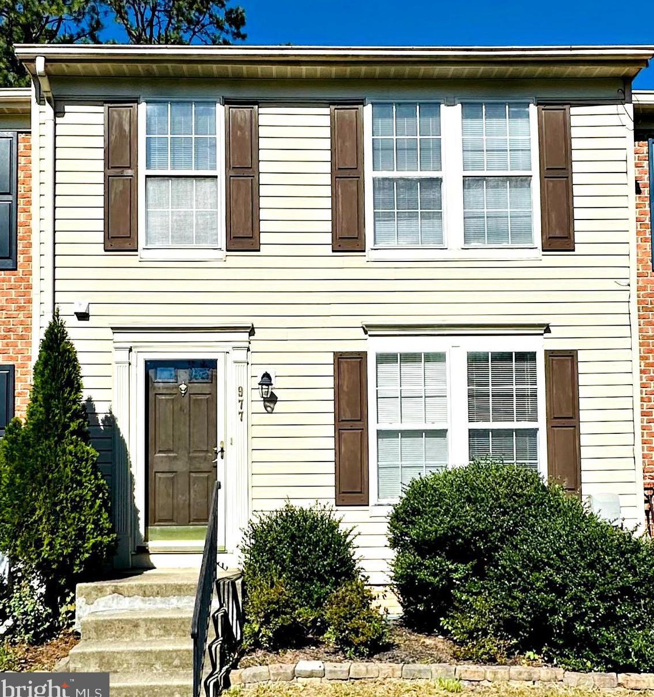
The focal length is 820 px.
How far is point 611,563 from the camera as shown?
6.27m

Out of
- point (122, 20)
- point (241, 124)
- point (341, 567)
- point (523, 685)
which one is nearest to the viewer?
point (523, 685)

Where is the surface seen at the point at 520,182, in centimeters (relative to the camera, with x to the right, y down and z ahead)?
(202, -173, 856)

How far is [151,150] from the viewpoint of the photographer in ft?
27.6

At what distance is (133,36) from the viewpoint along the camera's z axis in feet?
56.7

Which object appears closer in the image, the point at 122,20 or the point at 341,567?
the point at 341,567

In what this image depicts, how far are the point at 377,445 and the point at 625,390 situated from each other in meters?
2.61

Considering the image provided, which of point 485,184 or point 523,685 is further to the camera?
point 485,184

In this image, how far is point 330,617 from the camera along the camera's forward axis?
6556 mm

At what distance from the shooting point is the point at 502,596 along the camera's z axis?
6532 mm

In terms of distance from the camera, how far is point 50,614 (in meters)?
7.15

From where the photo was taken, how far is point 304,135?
8492 millimetres

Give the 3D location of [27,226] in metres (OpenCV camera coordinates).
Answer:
(-3.19, -1.30, 8.76)

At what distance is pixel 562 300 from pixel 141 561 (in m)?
4.97

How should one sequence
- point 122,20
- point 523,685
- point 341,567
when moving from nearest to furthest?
point 523,685 < point 341,567 < point 122,20

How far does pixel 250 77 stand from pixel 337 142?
1.11 metres

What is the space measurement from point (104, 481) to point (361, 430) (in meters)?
2.52

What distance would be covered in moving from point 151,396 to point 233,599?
221 cm

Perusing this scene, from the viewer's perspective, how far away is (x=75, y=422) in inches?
292

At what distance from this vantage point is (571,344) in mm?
8419

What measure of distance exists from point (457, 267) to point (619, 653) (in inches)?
156

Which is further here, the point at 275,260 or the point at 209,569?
the point at 275,260

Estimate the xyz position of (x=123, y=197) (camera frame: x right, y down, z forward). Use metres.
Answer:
(-2.06, -1.53, 8.31)
